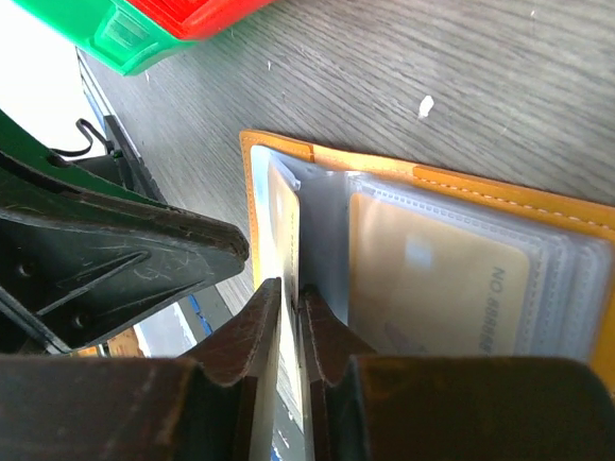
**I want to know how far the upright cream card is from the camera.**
5.9 inches

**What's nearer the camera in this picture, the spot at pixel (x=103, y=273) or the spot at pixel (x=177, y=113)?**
the spot at pixel (x=103, y=273)

